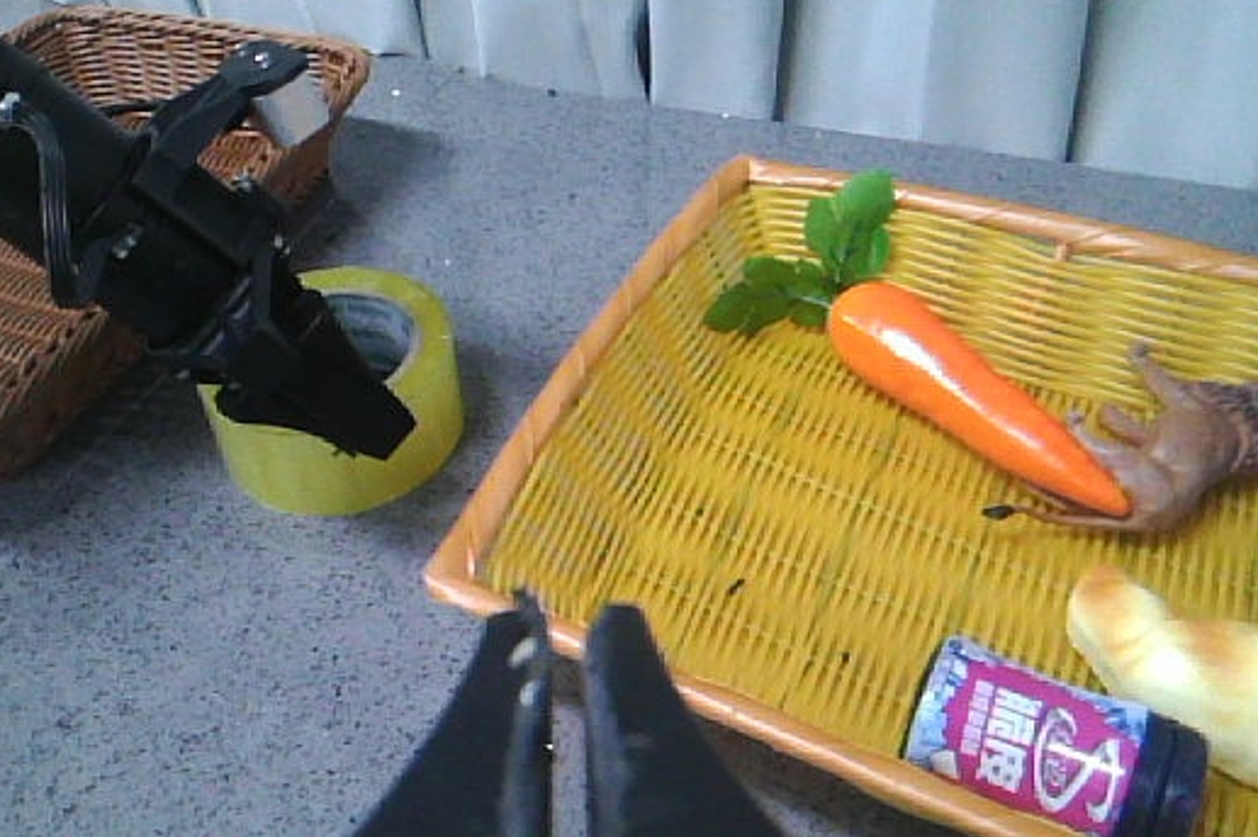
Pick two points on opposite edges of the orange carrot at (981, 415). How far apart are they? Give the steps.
True span ≈ 13.3 cm
Edges: (840, 295), (1092, 510)
Apparent span = √((1092 - 840)² + (510 - 295)²) = 331 px
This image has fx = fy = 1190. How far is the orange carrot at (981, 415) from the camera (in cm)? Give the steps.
Depth = focal length × true span / apparent span = 1190 × 13.3 / 331 = 47.8 cm
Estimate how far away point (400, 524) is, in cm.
49.9
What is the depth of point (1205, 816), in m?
0.374
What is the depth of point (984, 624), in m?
0.434
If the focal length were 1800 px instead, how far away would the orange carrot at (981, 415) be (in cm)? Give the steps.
Depth = focal length × true span / apparent span = 1800 × 13.3 / 331 = 72.3 cm
